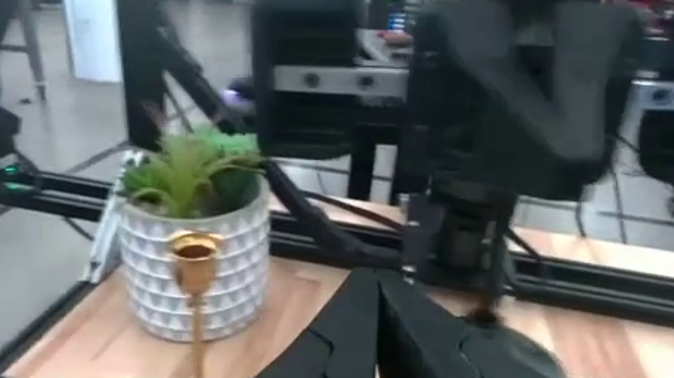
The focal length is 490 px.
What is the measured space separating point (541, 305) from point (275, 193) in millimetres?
312

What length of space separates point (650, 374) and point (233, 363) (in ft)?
1.240

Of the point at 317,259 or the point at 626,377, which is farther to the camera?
the point at 317,259

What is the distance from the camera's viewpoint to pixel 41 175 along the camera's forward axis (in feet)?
2.096

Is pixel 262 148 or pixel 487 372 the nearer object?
pixel 487 372

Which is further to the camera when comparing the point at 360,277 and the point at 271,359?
the point at 271,359

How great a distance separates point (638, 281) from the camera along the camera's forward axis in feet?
1.806

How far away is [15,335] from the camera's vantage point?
16.04 inches

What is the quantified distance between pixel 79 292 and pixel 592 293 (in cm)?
53.6

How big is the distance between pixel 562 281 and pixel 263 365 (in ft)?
1.146

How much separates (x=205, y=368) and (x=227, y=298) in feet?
0.197

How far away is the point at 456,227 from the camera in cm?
52.6

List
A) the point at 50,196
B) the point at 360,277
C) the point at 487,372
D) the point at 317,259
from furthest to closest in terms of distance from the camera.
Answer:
1. the point at 50,196
2. the point at 317,259
3. the point at 360,277
4. the point at 487,372

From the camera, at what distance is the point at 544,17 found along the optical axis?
6.38 inches

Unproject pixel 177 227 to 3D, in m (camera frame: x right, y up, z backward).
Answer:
(-0.124, -0.030, -0.374)

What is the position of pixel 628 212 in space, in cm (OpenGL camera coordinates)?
(164.8, -13.6, -275.5)

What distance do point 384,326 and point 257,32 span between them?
0.139 m

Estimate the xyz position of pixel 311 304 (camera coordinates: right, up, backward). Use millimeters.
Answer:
(-26, -117, -489)

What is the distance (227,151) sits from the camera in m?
0.401

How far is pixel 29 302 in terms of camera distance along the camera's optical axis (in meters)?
1.661

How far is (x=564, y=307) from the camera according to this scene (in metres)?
0.523

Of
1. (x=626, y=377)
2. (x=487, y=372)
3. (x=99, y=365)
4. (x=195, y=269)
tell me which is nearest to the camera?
(x=487, y=372)

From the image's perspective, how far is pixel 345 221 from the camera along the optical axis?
25.12 inches
